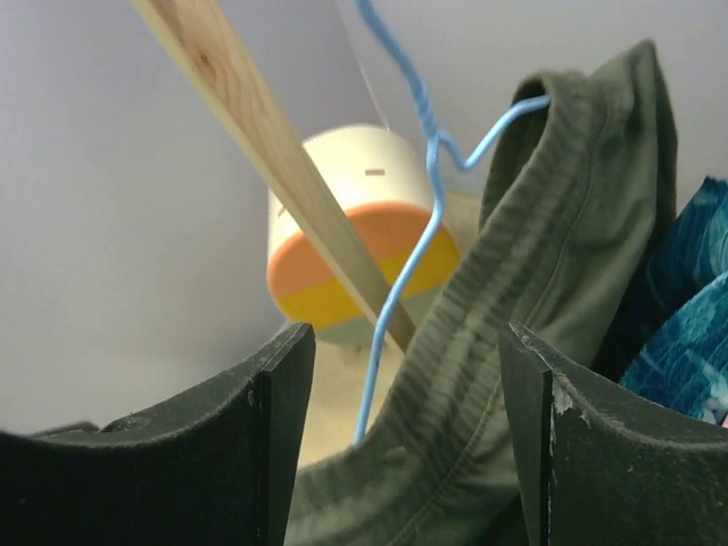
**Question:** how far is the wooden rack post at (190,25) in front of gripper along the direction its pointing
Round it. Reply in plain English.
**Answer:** Projected onto the approach axis, the distance from the fingertips to the wooden rack post at (190,25) comes to 10 cm.

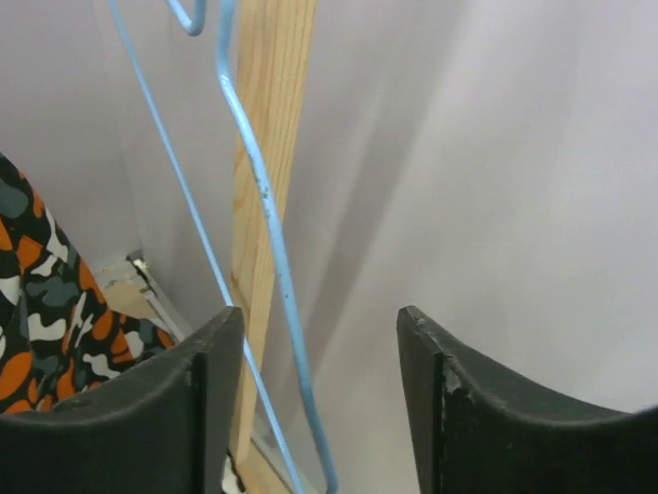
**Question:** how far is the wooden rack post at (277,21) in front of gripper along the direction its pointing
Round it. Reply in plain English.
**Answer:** Projected onto the approach axis, the distance from the fingertips to the wooden rack post at (277,21) comes to 6 cm.

